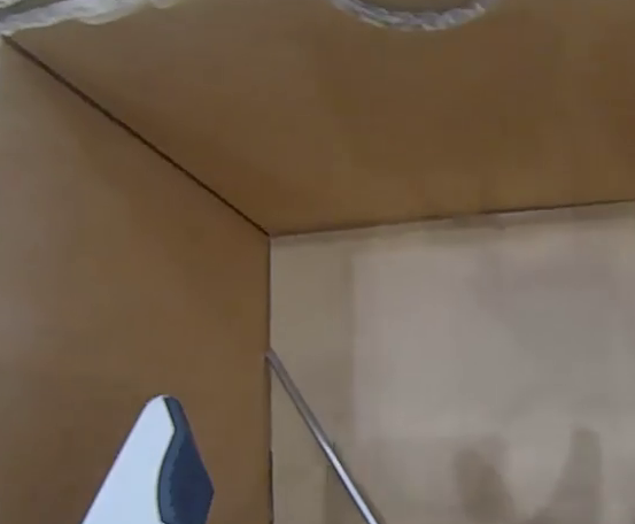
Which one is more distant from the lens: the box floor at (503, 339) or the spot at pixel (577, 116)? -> The box floor at (503, 339)
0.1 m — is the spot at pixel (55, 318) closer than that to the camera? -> No
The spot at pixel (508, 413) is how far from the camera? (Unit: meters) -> 0.229 m
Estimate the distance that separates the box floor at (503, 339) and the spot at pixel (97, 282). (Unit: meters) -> 0.158 m
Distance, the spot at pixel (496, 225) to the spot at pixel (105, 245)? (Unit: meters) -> 0.159 m
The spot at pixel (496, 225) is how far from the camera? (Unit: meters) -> 0.256 m
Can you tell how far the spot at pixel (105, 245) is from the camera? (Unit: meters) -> 0.201 m
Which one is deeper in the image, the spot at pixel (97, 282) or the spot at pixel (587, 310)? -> The spot at pixel (587, 310)
